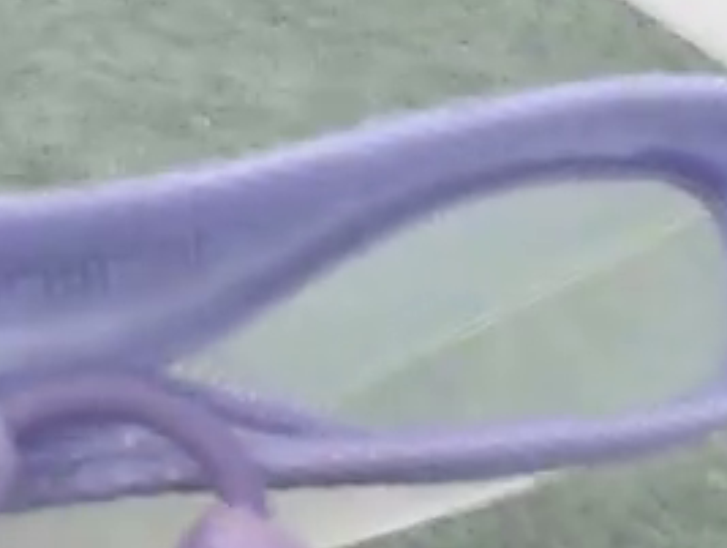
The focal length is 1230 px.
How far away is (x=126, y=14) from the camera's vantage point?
0.389 metres

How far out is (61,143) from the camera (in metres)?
0.356

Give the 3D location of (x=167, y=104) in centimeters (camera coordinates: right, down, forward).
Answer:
(-5.7, -4.9, 37.3)

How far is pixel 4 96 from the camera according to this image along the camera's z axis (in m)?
0.361

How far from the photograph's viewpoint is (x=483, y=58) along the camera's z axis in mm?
416

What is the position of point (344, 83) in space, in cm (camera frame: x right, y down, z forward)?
(-0.6, -6.0, 39.5)

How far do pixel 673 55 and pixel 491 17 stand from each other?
7.0cm

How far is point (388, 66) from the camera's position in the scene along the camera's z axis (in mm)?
403

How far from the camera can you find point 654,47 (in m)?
0.444

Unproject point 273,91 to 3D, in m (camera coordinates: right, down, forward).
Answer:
(-0.027, -0.055, 0.386)

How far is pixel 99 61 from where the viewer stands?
37.6cm

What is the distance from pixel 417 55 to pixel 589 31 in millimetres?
70

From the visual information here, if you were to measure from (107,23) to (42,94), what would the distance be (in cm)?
3.5

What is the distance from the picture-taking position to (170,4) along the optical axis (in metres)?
0.396

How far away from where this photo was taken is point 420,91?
40.1 centimetres
